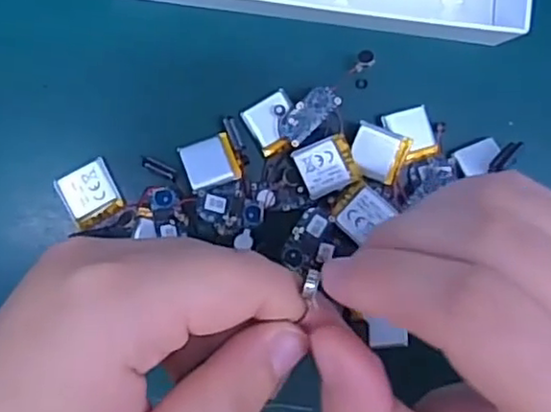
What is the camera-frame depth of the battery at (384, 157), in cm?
26.6
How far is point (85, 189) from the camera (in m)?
0.255
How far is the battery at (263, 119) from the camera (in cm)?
26.9
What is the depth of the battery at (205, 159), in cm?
26.4
